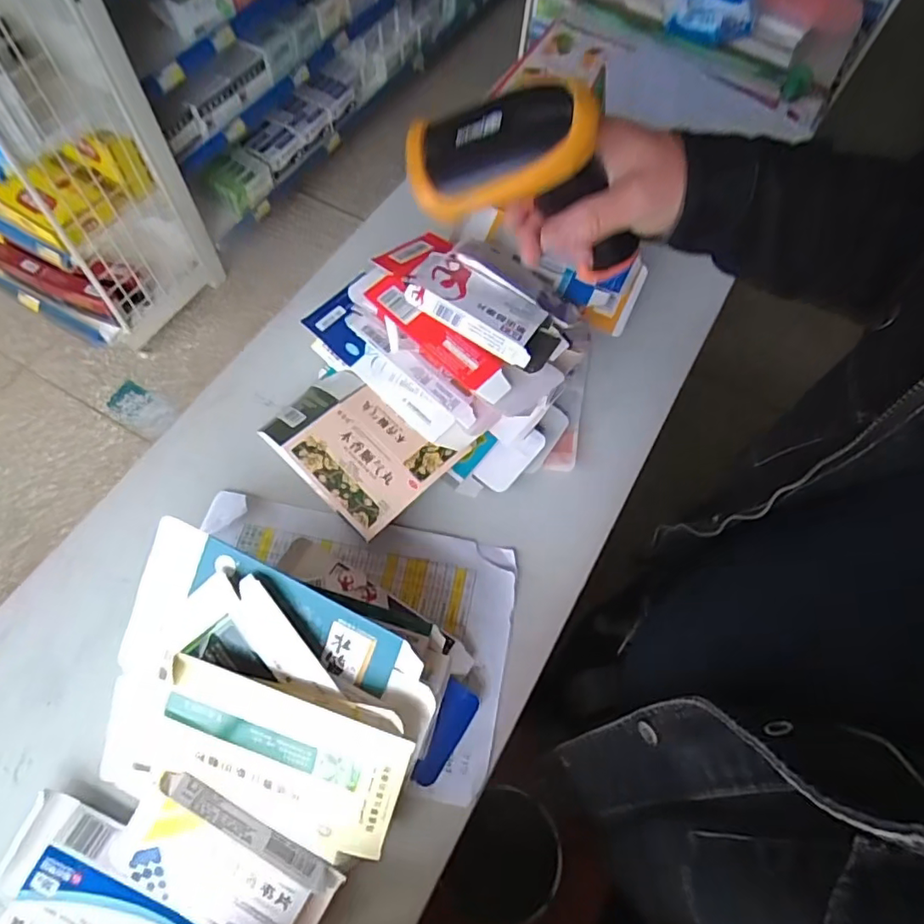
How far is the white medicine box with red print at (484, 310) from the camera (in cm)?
50.3
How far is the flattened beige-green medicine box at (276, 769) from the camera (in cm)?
39.9
